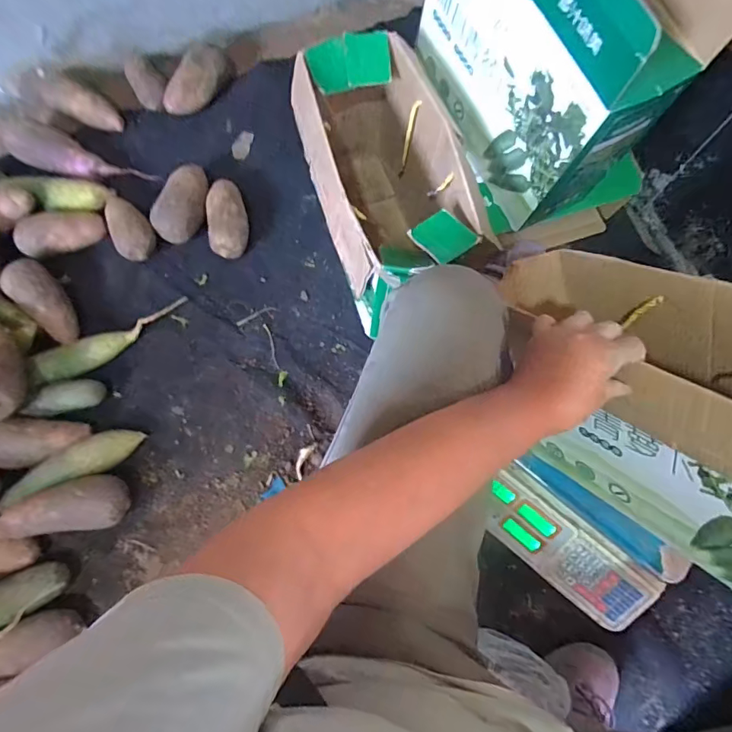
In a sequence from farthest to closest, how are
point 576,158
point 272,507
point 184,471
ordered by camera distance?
point 184,471
point 576,158
point 272,507

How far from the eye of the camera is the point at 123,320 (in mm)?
794

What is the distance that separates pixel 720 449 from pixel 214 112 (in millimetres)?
972

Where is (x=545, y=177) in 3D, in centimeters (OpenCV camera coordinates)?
(24.0, -25.1, 62.6)

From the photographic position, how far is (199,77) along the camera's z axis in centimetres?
86.5

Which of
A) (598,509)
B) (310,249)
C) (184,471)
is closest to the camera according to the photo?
(598,509)

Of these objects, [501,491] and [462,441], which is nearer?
[462,441]

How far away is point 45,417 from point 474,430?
66.6cm

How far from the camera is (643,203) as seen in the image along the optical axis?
33.46 inches

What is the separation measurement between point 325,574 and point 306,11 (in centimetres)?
107.9

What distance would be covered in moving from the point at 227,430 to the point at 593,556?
57.8 centimetres

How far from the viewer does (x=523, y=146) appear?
639 mm

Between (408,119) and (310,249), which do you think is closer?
(408,119)

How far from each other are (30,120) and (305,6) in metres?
0.569

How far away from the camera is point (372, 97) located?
2.533 feet

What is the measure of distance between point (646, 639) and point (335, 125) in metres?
0.939

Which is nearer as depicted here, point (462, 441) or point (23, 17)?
point (462, 441)

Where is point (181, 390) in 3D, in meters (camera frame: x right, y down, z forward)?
(-0.303, 0.041, 0.771)

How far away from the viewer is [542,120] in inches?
23.05

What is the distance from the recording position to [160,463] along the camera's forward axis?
734 millimetres

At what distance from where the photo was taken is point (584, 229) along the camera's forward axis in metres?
0.888

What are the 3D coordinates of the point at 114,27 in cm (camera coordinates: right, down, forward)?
(-44.7, -60.1, 83.4)

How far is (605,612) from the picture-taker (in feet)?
2.167
